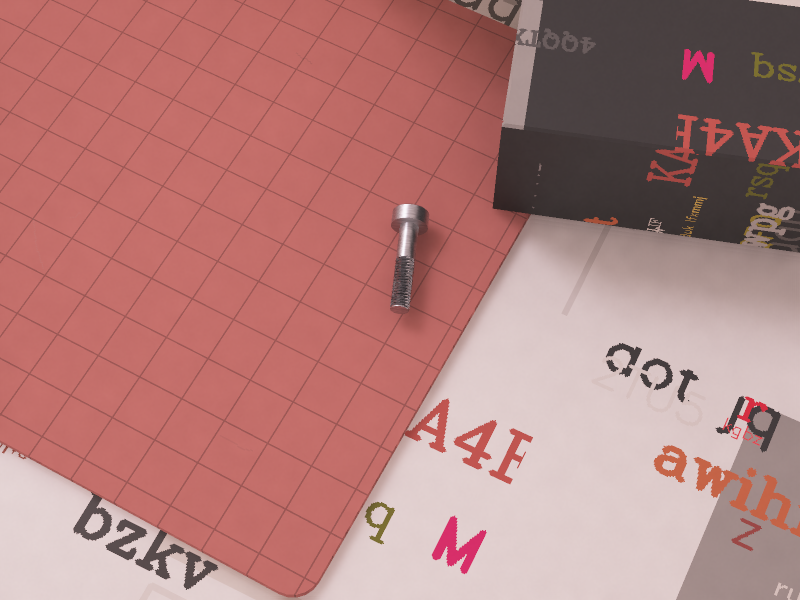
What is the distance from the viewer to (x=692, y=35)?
0.427 meters

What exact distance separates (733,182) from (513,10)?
11.4 centimetres

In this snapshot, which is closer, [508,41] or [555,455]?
[555,455]

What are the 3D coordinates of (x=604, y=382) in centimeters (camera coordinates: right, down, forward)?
(6.1, 2.5, 43.3)

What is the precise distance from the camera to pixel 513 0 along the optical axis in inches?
19.52

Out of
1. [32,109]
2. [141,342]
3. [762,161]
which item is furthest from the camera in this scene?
[32,109]

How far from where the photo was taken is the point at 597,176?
429 mm

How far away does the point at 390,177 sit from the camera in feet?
1.514

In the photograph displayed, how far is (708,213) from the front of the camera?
0.437 metres

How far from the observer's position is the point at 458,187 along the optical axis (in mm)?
460

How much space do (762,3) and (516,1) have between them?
94 millimetres

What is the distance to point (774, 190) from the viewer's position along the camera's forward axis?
16.52 inches

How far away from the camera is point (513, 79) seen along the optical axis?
16.53 inches

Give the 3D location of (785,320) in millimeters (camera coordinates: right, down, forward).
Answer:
(117, 6, 442)

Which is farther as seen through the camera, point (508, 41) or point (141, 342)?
point (508, 41)

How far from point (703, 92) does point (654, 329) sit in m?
0.073
